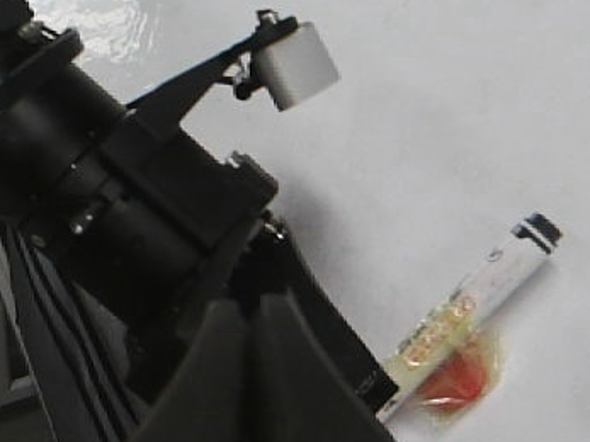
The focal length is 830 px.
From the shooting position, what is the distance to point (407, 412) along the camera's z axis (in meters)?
0.33

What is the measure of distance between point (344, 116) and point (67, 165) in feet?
0.60

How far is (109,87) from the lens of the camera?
20.18 inches

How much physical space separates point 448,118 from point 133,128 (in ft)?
0.55

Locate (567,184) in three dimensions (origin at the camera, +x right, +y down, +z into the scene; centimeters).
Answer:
(10.6, -1.5, 33.3)

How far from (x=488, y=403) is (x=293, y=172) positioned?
0.14 meters

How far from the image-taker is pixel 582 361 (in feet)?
1.00

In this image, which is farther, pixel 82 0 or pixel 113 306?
pixel 82 0

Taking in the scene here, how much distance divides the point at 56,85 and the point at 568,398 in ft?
0.67

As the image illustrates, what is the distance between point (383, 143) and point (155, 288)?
0.16m

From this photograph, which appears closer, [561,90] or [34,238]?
[34,238]

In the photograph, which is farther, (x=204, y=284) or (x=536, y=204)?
(x=536, y=204)

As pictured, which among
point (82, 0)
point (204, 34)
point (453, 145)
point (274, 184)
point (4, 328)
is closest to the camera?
point (274, 184)

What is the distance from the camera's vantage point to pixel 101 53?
0.54 m

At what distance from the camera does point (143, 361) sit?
24.4 centimetres

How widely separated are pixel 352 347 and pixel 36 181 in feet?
0.45

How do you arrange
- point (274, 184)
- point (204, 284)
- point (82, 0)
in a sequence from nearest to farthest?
point (204, 284) < point (274, 184) < point (82, 0)

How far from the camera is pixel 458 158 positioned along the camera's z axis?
36.1 cm

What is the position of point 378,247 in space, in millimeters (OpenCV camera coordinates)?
(36, 11, 363)

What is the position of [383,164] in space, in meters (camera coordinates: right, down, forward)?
(0.040, -0.026, 0.380)

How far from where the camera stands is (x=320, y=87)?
26.5cm

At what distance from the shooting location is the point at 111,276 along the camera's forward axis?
0.26 metres

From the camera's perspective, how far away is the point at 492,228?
34.1cm
